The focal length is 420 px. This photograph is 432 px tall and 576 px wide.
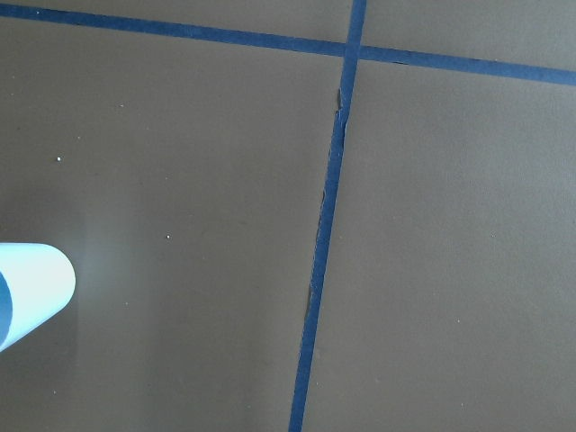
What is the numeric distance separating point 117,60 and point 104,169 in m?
0.084

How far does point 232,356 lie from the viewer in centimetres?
32.6

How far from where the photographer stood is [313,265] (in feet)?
1.044

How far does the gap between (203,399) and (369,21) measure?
0.316 m

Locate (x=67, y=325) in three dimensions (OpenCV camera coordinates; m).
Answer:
(-0.178, 0.089, 0.332)

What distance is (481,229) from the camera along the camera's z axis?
1.014ft

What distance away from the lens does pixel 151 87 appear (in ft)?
1.045

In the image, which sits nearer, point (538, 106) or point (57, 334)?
point (538, 106)

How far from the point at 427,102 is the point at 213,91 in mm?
160

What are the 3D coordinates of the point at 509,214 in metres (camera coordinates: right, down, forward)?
(0.163, 0.000, 0.307)

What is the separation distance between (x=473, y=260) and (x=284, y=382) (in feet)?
0.562

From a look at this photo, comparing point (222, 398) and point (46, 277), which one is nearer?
point (46, 277)

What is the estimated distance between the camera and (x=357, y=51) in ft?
1.010

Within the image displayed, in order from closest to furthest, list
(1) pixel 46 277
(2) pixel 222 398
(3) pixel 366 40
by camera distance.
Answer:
(1) pixel 46 277
(3) pixel 366 40
(2) pixel 222 398

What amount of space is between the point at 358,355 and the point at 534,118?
0.717 feet

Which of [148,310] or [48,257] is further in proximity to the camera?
[148,310]

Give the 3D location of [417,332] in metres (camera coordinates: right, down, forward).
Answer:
(0.097, 0.090, 0.316)

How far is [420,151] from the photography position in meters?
0.309

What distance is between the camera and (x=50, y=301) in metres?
0.289

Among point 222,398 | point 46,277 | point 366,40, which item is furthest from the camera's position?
point 222,398

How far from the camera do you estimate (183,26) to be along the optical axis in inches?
12.38

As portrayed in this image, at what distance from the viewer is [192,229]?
1.057ft

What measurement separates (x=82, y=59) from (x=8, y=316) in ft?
0.641
